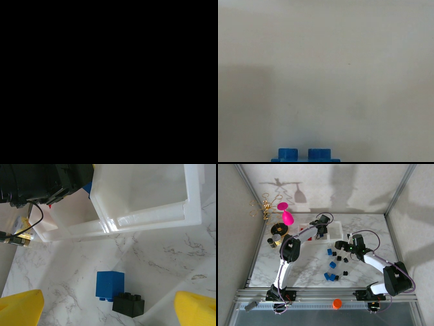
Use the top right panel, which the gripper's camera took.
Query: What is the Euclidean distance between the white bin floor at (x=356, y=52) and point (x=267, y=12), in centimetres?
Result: about 5.9 cm
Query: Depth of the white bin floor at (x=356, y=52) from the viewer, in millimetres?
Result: about 158 mm
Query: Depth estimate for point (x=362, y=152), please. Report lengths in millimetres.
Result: about 146 mm
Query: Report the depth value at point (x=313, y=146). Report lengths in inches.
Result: about 5.6 in
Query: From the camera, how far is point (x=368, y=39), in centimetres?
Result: about 16.2 cm
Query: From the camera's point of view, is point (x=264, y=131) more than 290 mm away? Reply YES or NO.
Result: NO
